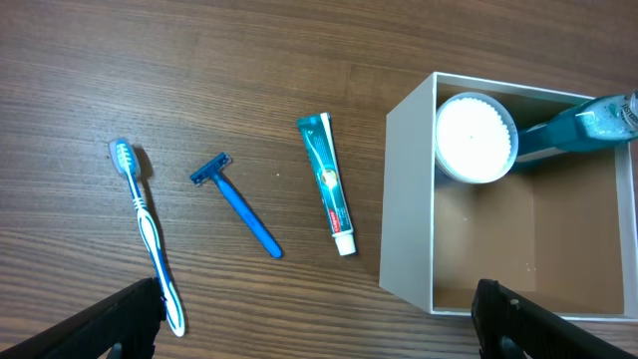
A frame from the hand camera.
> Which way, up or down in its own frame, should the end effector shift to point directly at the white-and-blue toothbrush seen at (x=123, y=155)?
For pointing at the white-and-blue toothbrush seen at (x=123, y=155), the required vertical shift in the gripper frame is down.
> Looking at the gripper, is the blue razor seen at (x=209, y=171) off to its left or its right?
Confirmed: left.
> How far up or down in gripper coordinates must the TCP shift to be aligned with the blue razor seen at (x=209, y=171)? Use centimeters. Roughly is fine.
The up/down move of the end effector in its own frame that lines it up with the blue razor seen at (x=209, y=171) is 5 centimeters down.
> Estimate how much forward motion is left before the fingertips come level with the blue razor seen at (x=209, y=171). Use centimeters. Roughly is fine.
It's 21 centimeters.
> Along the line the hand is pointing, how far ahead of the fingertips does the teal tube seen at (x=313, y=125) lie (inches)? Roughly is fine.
Looks like 10 inches.
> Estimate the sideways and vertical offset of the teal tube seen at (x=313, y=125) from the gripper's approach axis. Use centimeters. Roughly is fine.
To line the gripper up with the teal tube seen at (x=313, y=125) in its own frame, it should move 1 centimeter left and 2 centimeters down.
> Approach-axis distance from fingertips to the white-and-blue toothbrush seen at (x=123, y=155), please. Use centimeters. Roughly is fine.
The white-and-blue toothbrush seen at (x=123, y=155) is 19 centimeters ahead.
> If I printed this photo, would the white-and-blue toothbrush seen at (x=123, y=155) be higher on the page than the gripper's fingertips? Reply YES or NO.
YES.
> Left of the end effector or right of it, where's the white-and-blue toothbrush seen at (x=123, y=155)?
Looks like left.
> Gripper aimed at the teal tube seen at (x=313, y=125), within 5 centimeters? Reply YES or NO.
YES
